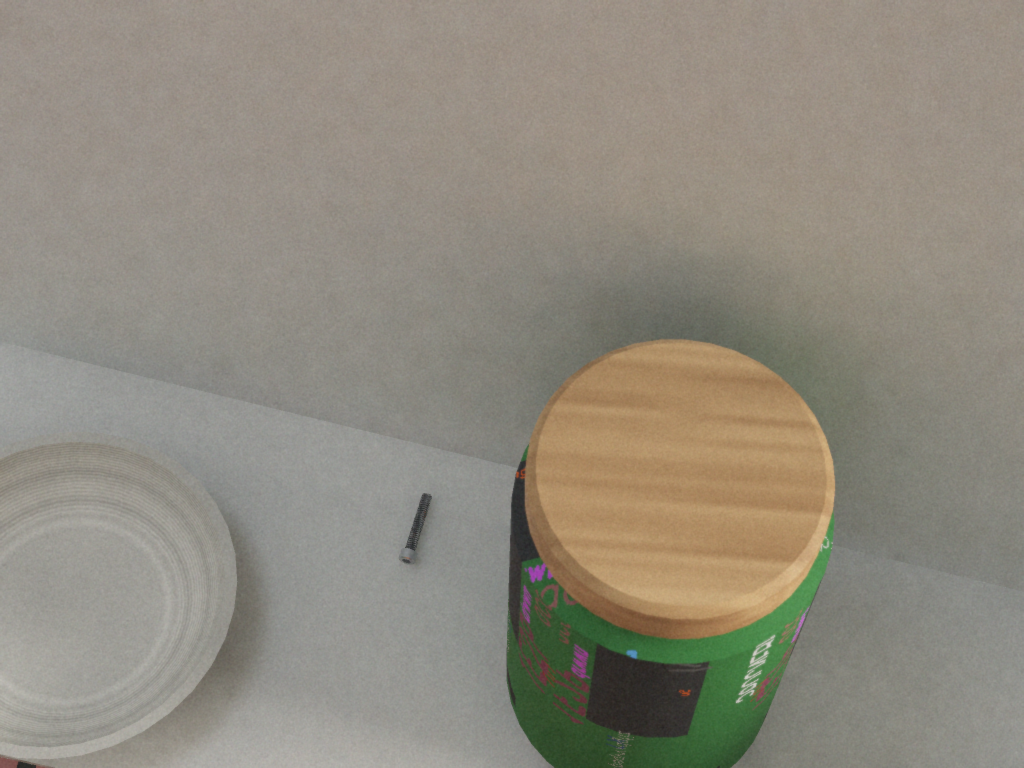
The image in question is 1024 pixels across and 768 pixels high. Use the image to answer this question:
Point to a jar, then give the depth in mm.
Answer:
(663, 556), 382 mm

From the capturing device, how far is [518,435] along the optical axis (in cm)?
51.2

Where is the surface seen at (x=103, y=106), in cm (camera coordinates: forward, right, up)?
(42.4, -9.0, 6.1)

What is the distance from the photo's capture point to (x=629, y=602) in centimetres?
37.8

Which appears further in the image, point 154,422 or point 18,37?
point 154,422

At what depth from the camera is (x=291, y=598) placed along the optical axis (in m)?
0.51

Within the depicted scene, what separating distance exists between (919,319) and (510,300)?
3.78 inches

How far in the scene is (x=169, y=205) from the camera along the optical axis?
1.489ft

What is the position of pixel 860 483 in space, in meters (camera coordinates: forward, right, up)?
(0.485, 0.088, -0.025)

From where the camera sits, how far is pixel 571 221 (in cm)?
41.5

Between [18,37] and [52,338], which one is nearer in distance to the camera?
[18,37]

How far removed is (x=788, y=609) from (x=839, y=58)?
11.7 centimetres

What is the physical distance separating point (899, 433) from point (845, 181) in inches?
3.92

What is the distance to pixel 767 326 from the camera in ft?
1.41

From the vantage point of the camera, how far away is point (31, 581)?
507mm

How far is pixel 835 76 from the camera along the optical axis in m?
0.35

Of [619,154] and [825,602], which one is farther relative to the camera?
[825,602]

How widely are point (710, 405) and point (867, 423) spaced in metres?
0.07
